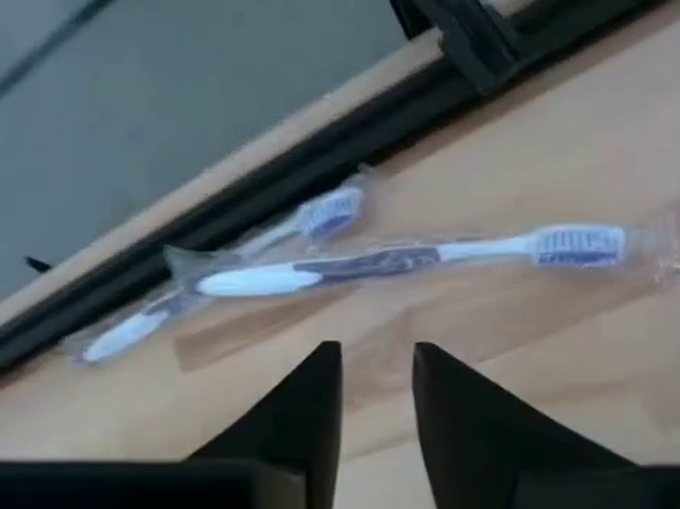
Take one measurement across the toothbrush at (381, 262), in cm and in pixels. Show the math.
Real size ~ 17.2 cm
Opposite edges: (204, 277), (627, 242)
Apparent size = sqrt((627 - 204)**2 + (277 - 242)**2) = 424 px
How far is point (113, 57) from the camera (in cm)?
158.7
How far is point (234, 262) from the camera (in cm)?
22.4
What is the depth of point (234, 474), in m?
0.036
